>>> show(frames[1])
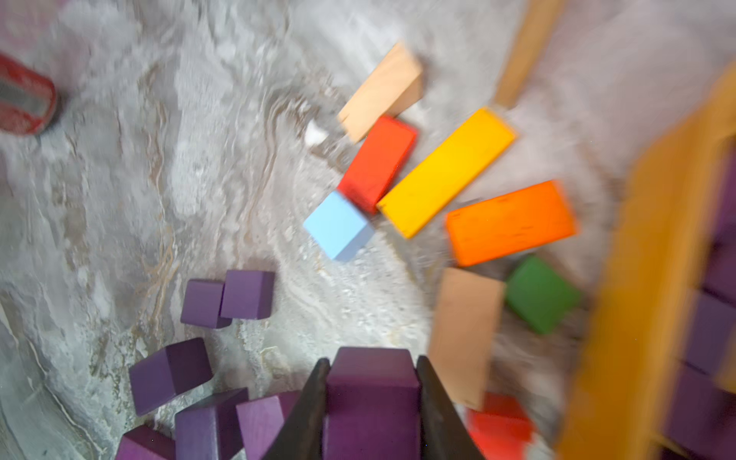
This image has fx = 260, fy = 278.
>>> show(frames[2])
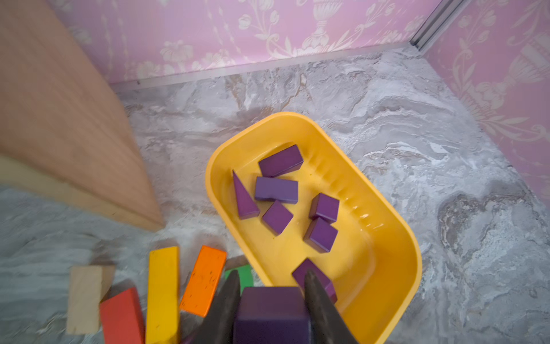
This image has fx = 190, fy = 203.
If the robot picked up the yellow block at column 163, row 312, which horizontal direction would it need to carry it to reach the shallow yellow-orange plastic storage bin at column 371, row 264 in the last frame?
right
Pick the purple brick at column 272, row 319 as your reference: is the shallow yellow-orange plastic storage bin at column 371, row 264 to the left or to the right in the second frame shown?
right
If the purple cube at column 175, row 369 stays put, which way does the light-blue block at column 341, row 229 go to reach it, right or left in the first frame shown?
left
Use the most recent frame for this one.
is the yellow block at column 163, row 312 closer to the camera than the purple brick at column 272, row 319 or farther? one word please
farther
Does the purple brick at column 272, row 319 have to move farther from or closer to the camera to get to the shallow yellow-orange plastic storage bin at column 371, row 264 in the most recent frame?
farther
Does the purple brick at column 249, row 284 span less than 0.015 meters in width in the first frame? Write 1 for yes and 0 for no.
0
